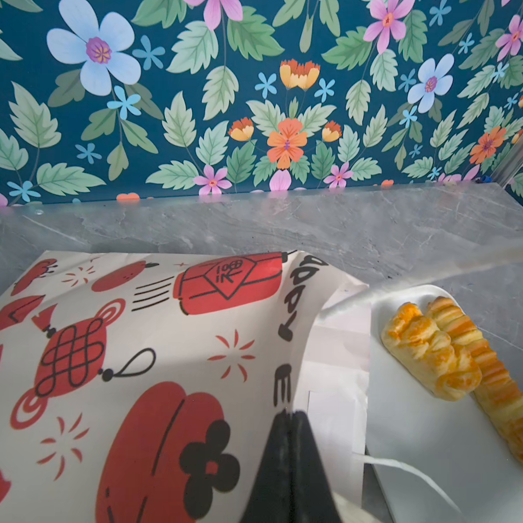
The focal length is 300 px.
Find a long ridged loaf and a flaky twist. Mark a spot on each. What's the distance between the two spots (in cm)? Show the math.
Long ridged loaf: pixel (502, 395), depth ≈ 33.6 cm
Flaky twist: pixel (428, 355), depth ≈ 33.8 cm
Offset in the image plane ≈ 9.4 cm
Depth offset = 33.8 - 33.6 = 0.2 cm
Straight-line distance = √(offset in the image plane² + depth offset²) = √(9.4² + 0.2²) = 9.4 cm
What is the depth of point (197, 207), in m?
0.468
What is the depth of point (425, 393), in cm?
34.9
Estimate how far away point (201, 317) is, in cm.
17.7
